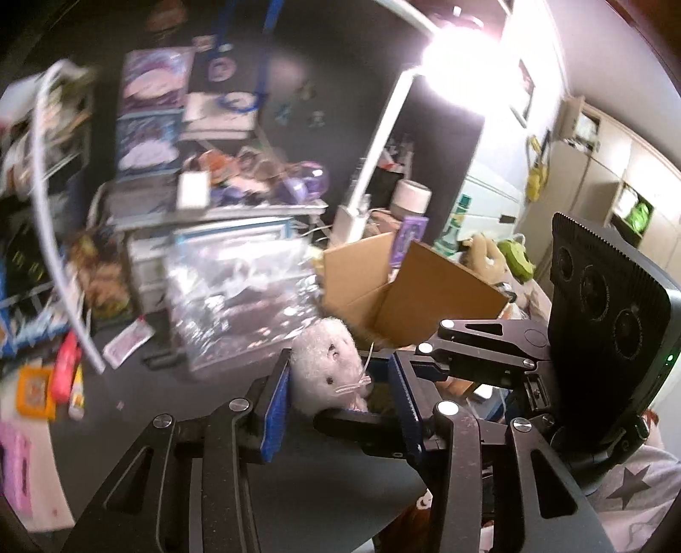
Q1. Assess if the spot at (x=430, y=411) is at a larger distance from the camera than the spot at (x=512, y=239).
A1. No

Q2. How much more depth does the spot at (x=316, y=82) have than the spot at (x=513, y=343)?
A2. Looks like 30.0 cm.

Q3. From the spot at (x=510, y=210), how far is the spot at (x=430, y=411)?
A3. 180.8 cm or so.

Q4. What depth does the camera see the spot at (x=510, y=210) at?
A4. Close to 139.8 cm.

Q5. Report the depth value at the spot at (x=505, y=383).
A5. 11.4 cm or so.

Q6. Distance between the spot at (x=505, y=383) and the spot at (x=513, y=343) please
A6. My estimate is 2.5 cm.

